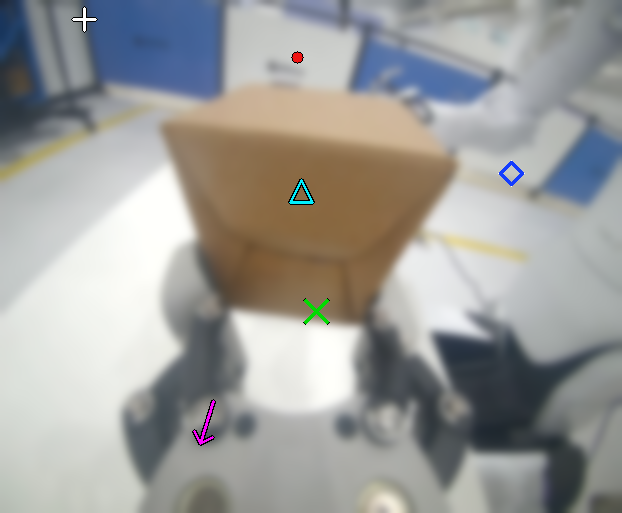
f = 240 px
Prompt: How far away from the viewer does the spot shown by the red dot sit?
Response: 2.428 meters

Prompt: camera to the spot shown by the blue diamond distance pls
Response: 3.228 meters

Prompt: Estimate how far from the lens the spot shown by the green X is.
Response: 0.109 meters

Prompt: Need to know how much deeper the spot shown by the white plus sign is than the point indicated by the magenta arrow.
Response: 2.047 meters

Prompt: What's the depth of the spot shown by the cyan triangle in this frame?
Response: 0.070 meters

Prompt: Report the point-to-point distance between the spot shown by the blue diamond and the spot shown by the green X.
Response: 4.308 meters

